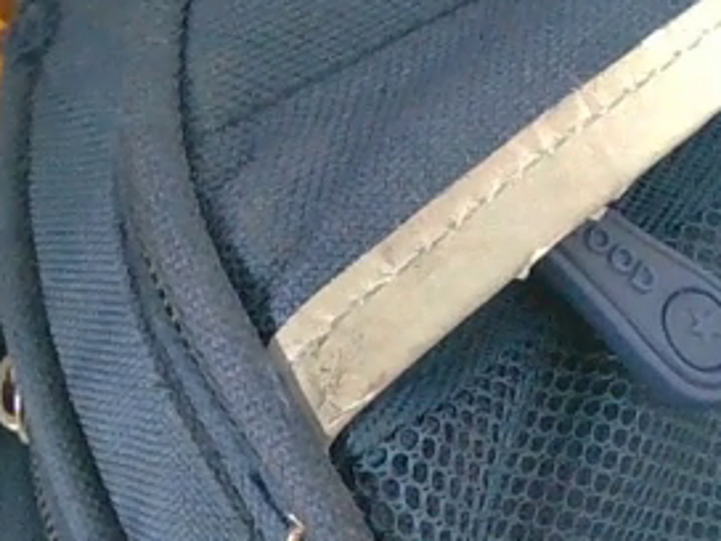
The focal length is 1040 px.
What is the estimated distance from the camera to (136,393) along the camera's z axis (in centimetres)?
10.3

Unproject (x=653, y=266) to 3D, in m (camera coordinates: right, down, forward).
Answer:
(0.031, 0.000, 0.110)

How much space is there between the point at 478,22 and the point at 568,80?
1.5cm

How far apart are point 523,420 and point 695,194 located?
0.039 metres

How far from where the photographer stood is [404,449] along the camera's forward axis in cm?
9.9

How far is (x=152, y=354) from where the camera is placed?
0.334 ft

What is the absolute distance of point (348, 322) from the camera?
9.4 cm

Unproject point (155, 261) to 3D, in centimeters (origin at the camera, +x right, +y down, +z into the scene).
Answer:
(-1.9, -0.1, 10.0)

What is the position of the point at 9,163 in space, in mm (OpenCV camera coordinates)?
(-39, -12, 118)

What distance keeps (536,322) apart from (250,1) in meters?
0.046

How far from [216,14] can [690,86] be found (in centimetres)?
5.0

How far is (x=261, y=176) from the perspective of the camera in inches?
4.08

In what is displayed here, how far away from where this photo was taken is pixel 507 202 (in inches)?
3.87

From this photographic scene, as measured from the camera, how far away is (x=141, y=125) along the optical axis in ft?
0.342

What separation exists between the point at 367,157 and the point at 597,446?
4.2 centimetres

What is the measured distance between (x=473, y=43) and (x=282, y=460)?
5.0 cm

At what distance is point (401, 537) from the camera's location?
0.097m

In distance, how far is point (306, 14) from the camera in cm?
11.2
